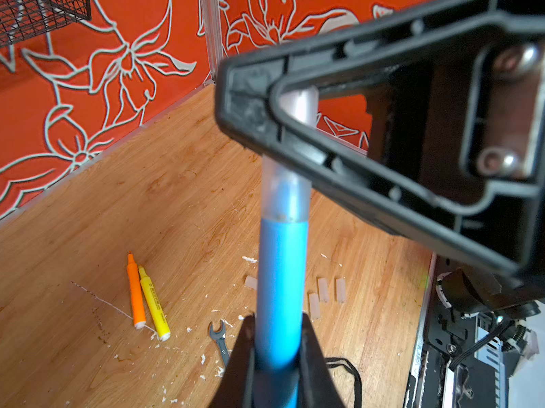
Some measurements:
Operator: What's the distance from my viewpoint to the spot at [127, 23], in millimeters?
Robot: Approx. 470 millimeters
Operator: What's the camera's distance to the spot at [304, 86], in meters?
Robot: Approx. 0.060 meters
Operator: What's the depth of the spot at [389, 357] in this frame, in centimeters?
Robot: Approx. 36.0 centimeters
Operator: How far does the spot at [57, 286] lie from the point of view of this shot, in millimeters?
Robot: Approx. 373 millimeters
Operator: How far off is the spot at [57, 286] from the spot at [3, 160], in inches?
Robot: Approx. 9.6 inches
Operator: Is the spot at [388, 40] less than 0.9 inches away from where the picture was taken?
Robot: No
